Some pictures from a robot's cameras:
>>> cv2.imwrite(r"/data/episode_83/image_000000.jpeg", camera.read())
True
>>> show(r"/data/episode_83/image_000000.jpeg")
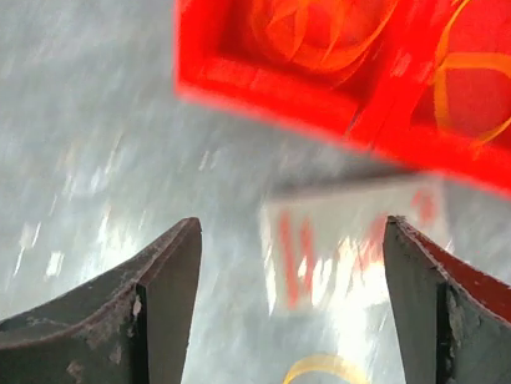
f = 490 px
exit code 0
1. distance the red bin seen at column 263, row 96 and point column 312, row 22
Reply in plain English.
Straight-line distance, the red bin seen at column 263, row 96 to point column 312, row 22: 7.0 centimetres.
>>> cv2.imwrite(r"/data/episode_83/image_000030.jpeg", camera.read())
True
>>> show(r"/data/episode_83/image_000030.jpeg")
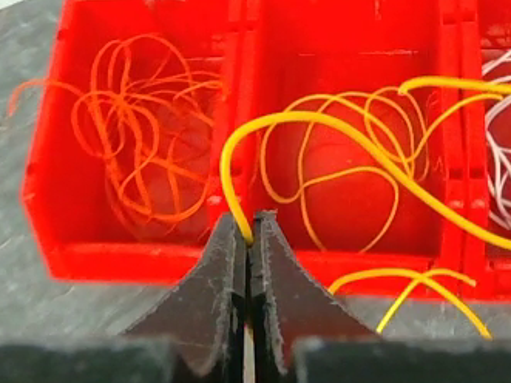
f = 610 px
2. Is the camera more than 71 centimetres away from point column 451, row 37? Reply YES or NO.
NO
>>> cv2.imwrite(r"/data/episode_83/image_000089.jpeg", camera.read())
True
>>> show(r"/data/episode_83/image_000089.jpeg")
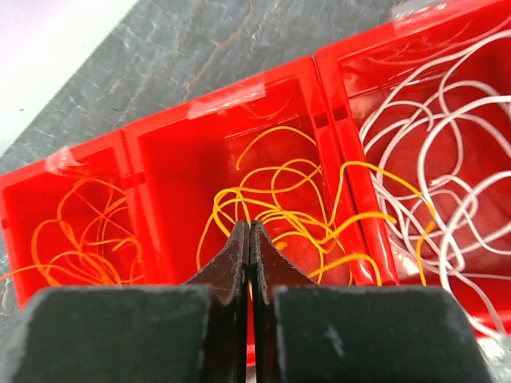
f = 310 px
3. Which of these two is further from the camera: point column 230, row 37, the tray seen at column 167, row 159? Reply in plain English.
From the camera's viewpoint, the farther of point column 230, row 37 and the tray seen at column 167, row 159 is point column 230, row 37.
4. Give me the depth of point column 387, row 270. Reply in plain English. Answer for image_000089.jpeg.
Looking through the camera, point column 387, row 270 is about 14.9 centimetres away.
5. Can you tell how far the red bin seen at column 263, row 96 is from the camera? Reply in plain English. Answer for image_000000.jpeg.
The distance between the lens and the red bin seen at column 263, row 96 is 27.3 centimetres.
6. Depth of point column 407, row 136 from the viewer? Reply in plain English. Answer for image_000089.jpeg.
The estimated depth of point column 407, row 136 from the camera is 21.3 centimetres.
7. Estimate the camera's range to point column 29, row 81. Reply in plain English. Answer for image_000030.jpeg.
In camera coordinates, point column 29, row 81 has a depth of 46.3 centimetres.
